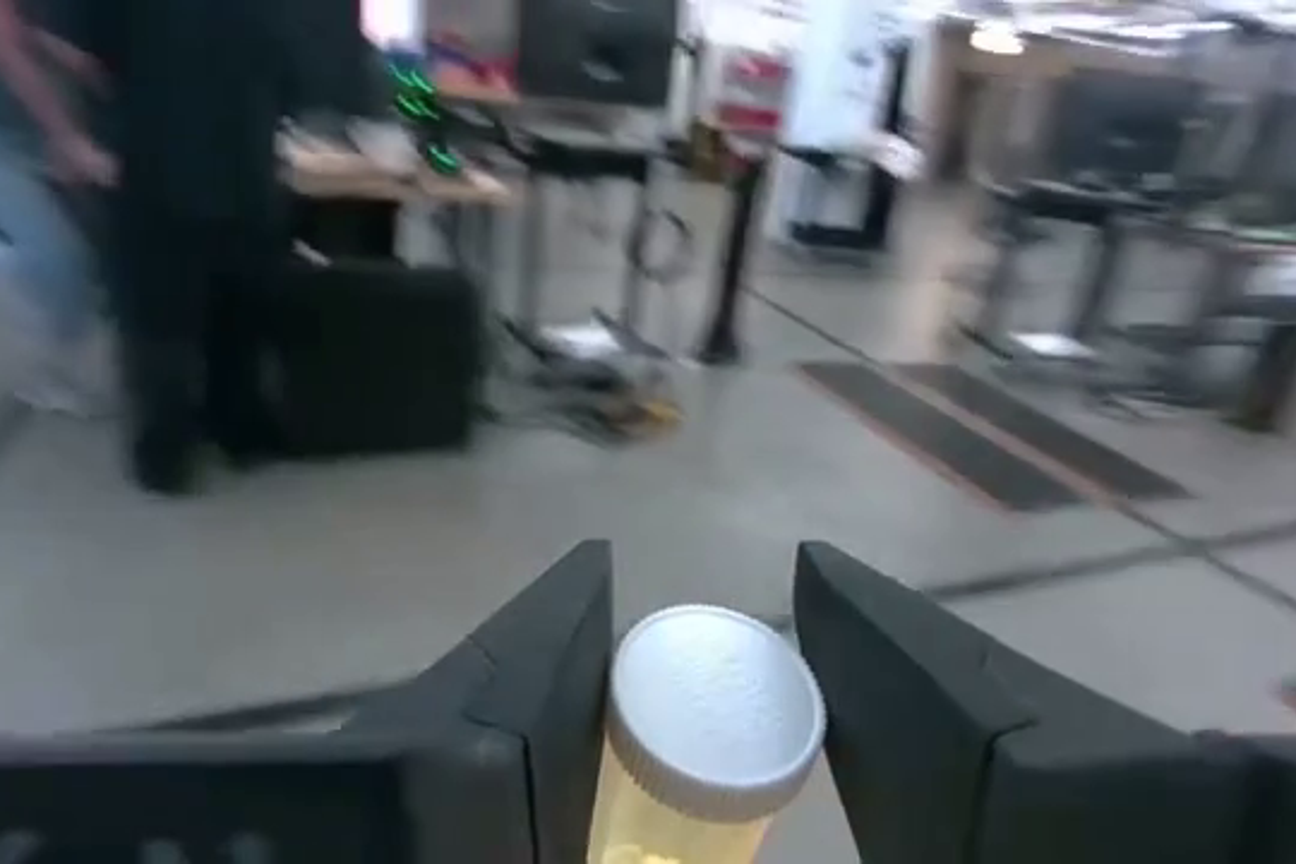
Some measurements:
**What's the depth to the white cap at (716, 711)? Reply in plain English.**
Measured from the camera, the white cap at (716, 711) is 9.0 cm away.

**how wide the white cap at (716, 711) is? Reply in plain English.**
The width of the white cap at (716, 711) is 2.5 cm.

